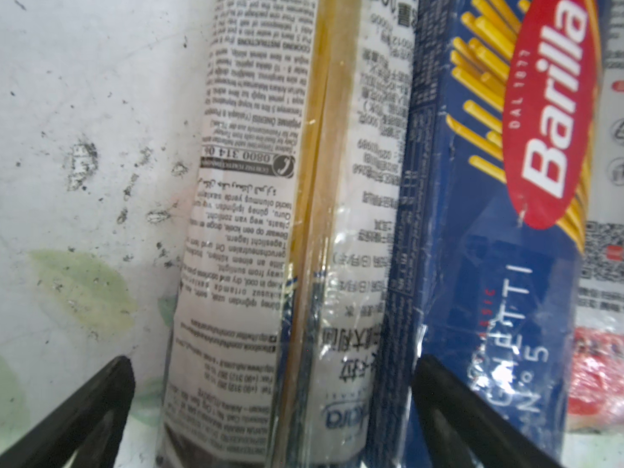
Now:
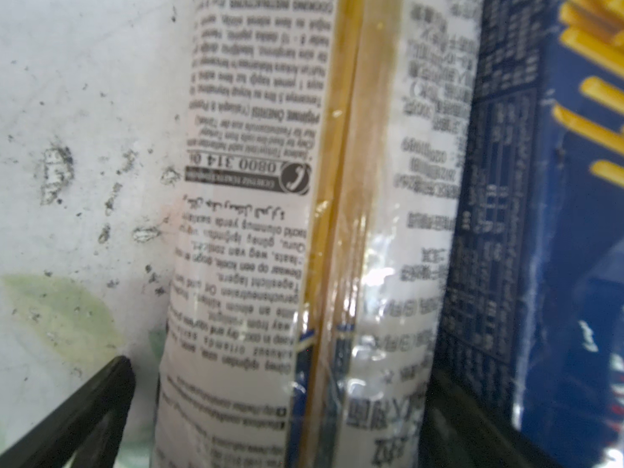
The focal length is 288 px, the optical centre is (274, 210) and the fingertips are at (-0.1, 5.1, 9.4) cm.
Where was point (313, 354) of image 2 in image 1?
[296, 295]
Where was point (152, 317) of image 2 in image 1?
[161, 286]
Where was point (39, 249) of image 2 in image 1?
[64, 229]
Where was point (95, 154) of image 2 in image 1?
[116, 150]
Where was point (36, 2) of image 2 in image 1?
[70, 25]
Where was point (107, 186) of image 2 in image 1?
[126, 176]
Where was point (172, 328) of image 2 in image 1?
[186, 283]
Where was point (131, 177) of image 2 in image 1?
[146, 169]
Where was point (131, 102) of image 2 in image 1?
[148, 109]
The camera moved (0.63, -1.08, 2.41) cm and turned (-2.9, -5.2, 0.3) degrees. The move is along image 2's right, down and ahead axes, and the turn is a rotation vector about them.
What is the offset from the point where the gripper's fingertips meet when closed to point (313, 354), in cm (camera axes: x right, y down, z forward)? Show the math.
Same point in image 1: (296, 295)
Lens distortion: small
With the camera's turn undone = (296, 295) rotated by (2.9, 5.2, -0.3) degrees = (322, 280)
Shift in y = 280 - 354 = -74 px
Pixels from centre = 280 - 210 = 70 px
Depth = (focal length * move down - pixels from centre * move ahead) / shift = (288 * (-1.08) - 70 * 2.41) / (-74) = (-311.04 - 168.7) / (-74) = -479.74 / (-74) = 6.5 cm
Right of the camera ≈ 0.9 cm
Down from the camera ≈ 3.0 cm
From the fingertips = (right, down, depth) - fingertips = (0.9, 3.0, 6.5) - (-0.1, 5.1, 9.4) = (1.0, -2.1, -2.9) cm
Between the fingers? no
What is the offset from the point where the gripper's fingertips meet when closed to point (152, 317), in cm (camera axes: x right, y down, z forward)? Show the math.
Same point in image 1: (161, 286)
Lens distortion: small
With the camera's turn undone = (161, 286) rotated by (2.9, 5.2, -0.3) degrees = (192, 269)
Shift in y = 269 - 317 = -48 px
Pixels from centre = 269 - 210 = 59 px
Depth = (focal length * move down - pixels from centre * move ahead) / shift = (288 * (-1.08) - 59 * 2.41) / (-48) = (-311.04 - 142.19) / (-48) = -453.23 / (-48) = 9.4 cm
Right of the camera ≈ -4.0 cm
Down from the camera ≈ 3.3 cm
From the fingertips = (right, down, depth) - fingertips = (-4.0, 3.3, 9.4) - (-0.1, 5.1, 9.4) = (-3.9, -1.8, 0.0) cm
Between the fingers? maybe
